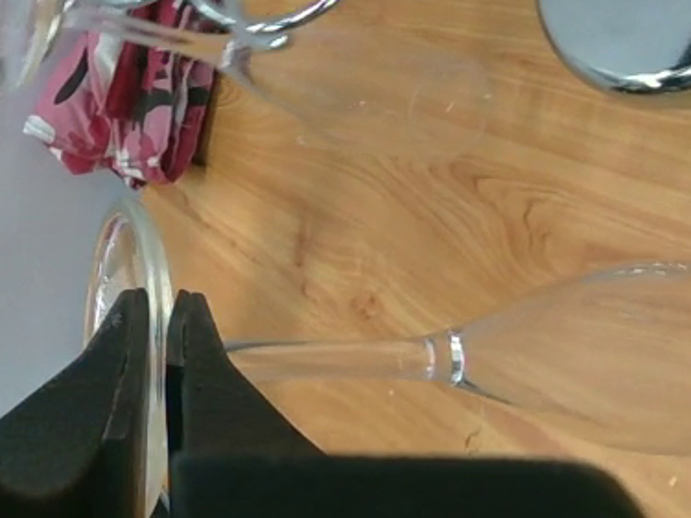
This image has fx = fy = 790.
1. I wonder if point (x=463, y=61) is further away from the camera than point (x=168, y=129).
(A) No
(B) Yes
(A)
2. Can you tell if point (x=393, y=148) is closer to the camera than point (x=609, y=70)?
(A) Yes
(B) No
(B)
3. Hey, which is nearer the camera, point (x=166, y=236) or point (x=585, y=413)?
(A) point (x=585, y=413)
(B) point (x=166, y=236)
(A)
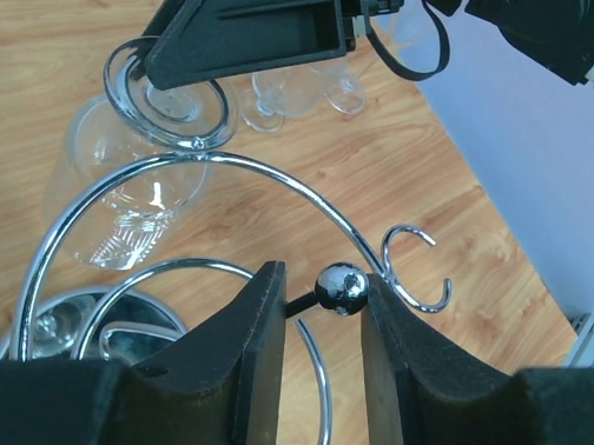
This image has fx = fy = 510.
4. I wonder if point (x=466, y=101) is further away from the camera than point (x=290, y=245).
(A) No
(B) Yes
(B)
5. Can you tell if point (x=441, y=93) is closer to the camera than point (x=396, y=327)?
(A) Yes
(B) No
(B)
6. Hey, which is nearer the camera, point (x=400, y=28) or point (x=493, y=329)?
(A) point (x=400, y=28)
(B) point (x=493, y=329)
(B)
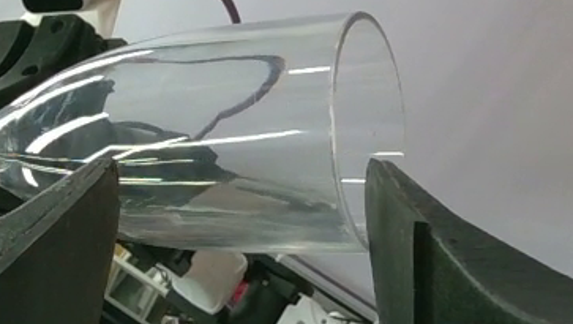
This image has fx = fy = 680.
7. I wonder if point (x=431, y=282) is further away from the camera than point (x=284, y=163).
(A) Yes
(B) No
(B)
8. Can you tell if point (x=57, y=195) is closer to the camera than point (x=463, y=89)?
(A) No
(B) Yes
(B)
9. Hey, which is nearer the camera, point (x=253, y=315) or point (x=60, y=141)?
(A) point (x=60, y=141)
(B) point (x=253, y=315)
(A)
